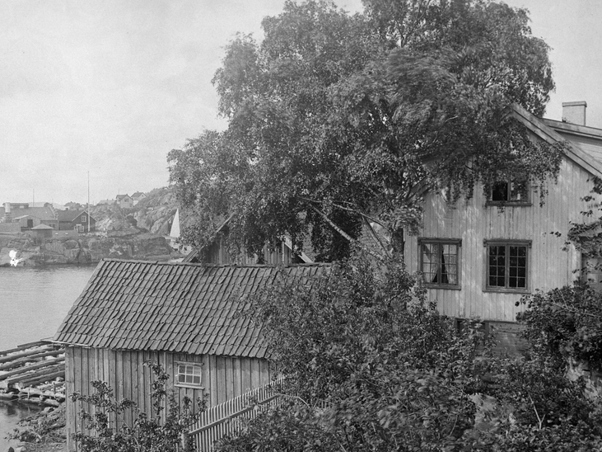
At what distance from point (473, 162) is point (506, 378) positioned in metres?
9.11

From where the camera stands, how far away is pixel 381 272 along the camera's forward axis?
478 inches

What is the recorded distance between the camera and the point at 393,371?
649 cm

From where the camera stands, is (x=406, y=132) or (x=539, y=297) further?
(x=406, y=132)

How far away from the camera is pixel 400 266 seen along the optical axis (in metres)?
11.5

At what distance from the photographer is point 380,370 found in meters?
6.63

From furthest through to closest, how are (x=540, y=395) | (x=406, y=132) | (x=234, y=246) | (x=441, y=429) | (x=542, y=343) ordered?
(x=234, y=246)
(x=406, y=132)
(x=542, y=343)
(x=540, y=395)
(x=441, y=429)

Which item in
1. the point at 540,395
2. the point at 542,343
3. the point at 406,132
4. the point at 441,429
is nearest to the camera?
the point at 441,429

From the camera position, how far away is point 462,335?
10.2 meters

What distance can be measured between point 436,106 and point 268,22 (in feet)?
17.9

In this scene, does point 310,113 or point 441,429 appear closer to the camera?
point 441,429

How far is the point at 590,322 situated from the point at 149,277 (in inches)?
419

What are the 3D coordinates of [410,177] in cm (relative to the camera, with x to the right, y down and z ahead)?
(279, -123, 1734)

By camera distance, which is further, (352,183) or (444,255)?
(444,255)

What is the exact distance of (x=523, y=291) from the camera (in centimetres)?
1936

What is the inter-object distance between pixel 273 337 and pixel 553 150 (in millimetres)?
10430

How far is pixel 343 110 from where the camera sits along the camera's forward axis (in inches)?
628

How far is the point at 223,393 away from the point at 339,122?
6.80 m

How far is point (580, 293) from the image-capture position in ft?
36.1

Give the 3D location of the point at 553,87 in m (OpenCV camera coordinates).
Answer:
(7.51, -4.13, 20.55)

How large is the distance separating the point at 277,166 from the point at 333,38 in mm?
3925

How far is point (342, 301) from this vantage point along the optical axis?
10.1 metres

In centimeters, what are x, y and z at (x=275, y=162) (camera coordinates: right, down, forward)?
(-64, -156, 1672)
